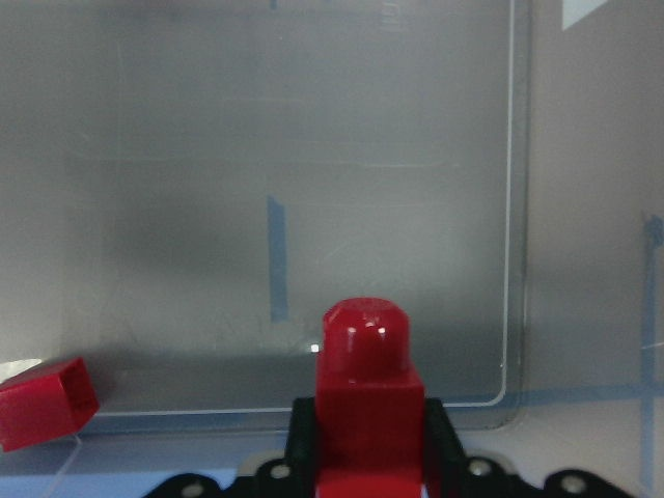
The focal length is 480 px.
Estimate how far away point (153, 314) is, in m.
0.274
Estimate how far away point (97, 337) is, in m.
0.270
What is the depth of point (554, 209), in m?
0.299
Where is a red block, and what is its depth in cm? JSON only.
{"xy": [369, 389], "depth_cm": 14.5}
